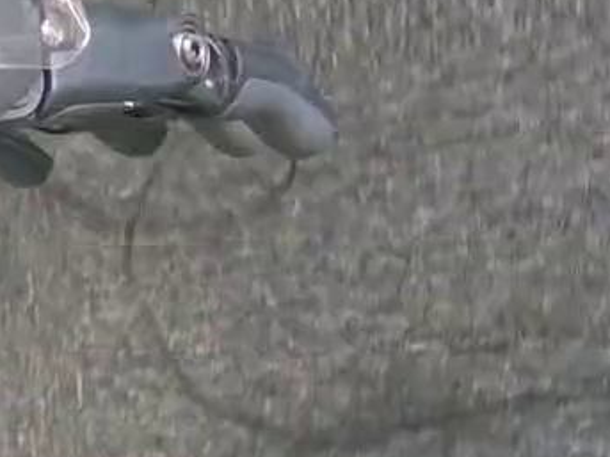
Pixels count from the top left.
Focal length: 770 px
The distance between the lens and the surface at (305, 205) is 49 centimetres.
The surface at (38, 409) appears at a camera distance of 52 centimetres.
As the crow flies, the surface at (303, 36) to the surface at (440, 374) is 22 centimetres.
